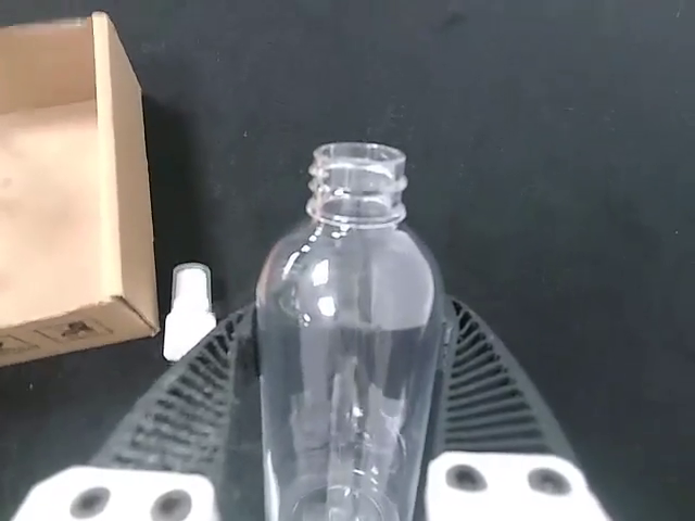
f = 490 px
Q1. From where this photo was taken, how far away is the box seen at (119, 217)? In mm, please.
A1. The camera is 210 millimeters from the box seen at (119, 217).

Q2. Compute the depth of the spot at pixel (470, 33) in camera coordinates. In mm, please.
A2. It's roughly 324 millimeters from the lens.

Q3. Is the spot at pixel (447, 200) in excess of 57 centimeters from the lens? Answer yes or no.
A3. No

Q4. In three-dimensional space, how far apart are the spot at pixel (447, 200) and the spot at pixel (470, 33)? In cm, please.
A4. It comes to 13.0 centimeters.

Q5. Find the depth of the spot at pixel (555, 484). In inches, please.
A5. Maybe 3.5 inches.

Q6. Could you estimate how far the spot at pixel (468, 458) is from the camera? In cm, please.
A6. Around 9.3 centimeters.

